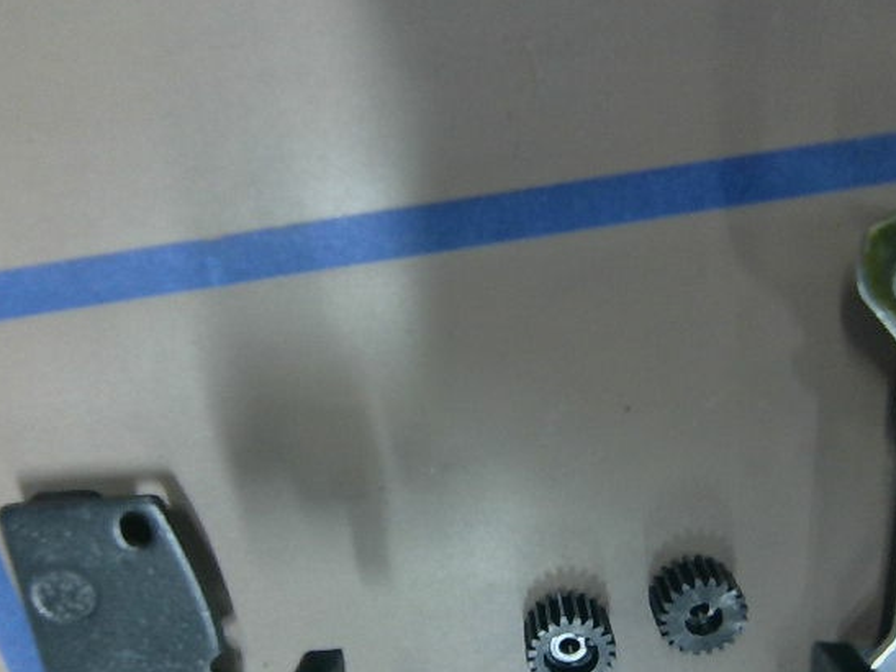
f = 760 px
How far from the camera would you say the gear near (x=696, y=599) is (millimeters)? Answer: Around 178 mm.
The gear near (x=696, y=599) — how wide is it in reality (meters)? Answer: The gear near (x=696, y=599): about 0.02 m.
